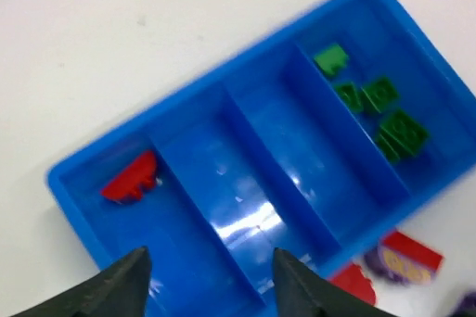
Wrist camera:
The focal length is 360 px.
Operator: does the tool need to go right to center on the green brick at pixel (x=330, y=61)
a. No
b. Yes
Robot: b
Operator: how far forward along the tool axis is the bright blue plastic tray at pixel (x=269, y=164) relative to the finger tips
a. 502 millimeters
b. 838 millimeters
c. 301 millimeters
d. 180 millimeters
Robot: d
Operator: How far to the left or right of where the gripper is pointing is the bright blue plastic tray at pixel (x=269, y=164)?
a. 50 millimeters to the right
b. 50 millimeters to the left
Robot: a
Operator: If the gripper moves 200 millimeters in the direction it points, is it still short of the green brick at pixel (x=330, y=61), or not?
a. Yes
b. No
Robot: a
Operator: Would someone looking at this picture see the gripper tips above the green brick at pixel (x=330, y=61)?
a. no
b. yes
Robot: a
